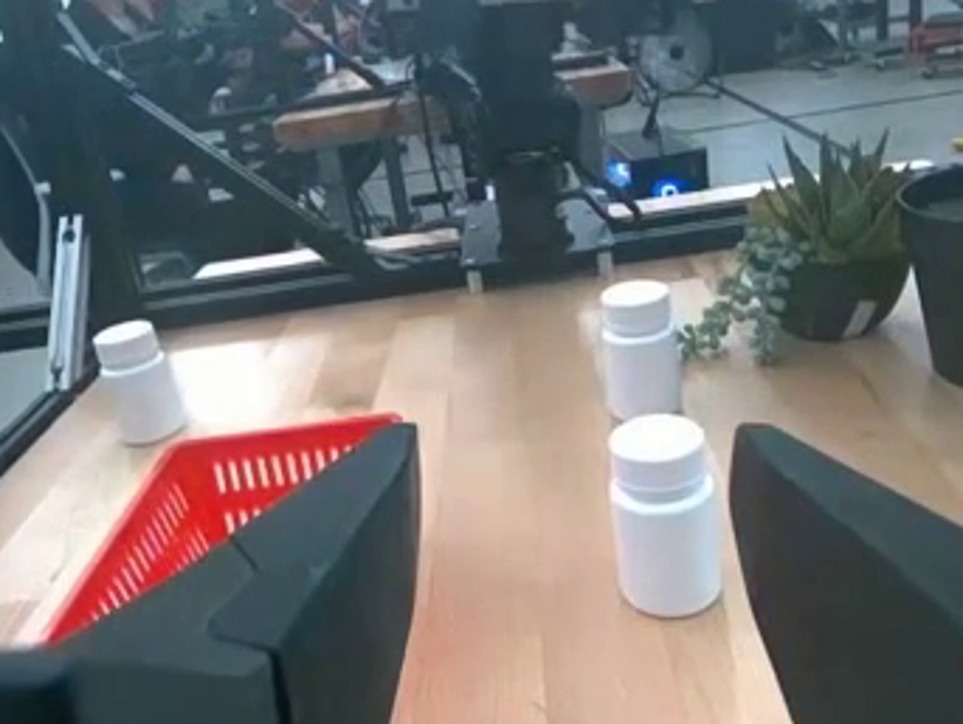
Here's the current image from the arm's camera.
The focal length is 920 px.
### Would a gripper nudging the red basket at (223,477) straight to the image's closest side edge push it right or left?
left

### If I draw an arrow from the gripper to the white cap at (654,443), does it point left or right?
right

